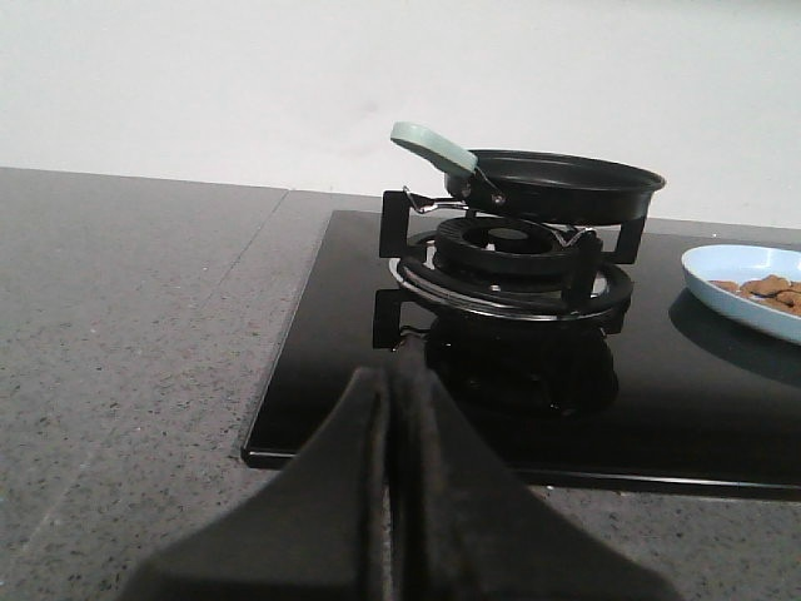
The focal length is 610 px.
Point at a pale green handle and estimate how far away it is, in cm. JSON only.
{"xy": [446, 155], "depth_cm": 35.5}
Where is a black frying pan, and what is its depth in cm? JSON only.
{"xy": [535, 187], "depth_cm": 38.0}
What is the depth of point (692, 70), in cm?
68.9
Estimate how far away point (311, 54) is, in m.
0.674
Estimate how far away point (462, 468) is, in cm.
8.2
